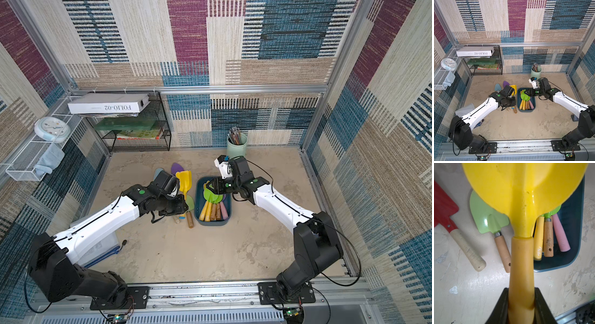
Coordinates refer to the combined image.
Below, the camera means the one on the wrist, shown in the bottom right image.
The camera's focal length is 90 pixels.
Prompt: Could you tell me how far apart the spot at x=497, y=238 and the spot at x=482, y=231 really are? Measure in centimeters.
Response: The spot at x=497, y=238 and the spot at x=482, y=231 are 3.5 centimeters apart.

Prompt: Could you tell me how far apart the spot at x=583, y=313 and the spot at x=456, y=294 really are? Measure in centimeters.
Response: The spot at x=583, y=313 and the spot at x=456, y=294 are 45.3 centimeters apart.

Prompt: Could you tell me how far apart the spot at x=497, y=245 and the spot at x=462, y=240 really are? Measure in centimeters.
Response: The spot at x=497, y=245 and the spot at x=462, y=240 are 6.6 centimeters apart.

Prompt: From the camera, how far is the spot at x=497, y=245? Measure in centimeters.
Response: The spot at x=497, y=245 has a depth from the camera of 20.4 centimeters.

